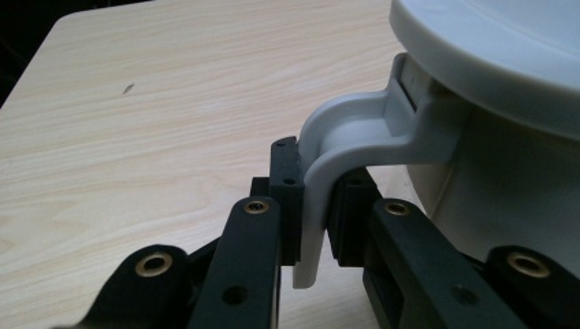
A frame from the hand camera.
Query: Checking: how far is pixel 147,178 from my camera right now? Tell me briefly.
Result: 0.199 metres.
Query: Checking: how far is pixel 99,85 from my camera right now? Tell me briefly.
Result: 0.276 metres.
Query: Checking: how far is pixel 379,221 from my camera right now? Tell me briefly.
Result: 0.073 metres.
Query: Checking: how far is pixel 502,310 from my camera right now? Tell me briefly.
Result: 0.048 metres.
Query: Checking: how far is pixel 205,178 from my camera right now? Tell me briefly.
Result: 0.196 metres.
